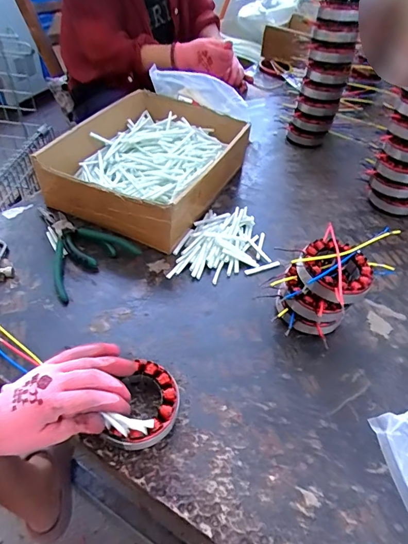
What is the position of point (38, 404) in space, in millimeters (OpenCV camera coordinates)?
(-147, 118, 343)

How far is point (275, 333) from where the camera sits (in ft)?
1.603

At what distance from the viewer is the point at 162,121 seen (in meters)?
0.750

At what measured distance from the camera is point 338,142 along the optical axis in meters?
0.842

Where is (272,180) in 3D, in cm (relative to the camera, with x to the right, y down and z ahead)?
(13.4, -17.9, 75.4)

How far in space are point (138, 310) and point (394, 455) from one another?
1.059ft

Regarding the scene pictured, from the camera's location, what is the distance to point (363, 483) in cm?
37.8

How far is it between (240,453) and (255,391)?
2.77 inches

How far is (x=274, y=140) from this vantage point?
0.848m

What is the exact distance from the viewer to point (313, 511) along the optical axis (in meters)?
0.358

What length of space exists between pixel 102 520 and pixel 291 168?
841mm

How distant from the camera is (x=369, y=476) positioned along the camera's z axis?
1.255 ft

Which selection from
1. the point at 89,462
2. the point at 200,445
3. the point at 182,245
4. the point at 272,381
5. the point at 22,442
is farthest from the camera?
the point at 89,462

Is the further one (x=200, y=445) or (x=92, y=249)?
(x=92, y=249)

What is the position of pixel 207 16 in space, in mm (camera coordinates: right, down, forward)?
(10, -689, 1042)

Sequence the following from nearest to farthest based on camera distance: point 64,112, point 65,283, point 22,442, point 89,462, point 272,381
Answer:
point 22,442 < point 272,381 < point 65,283 < point 89,462 < point 64,112

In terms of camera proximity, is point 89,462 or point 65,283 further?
point 89,462

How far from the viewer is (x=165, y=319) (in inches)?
19.70

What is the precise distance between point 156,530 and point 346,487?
464mm

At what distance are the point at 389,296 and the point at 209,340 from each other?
0.272 m

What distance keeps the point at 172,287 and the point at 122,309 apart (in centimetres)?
7.8

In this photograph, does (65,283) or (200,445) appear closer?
(200,445)

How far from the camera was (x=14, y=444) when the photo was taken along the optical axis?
0.348 metres
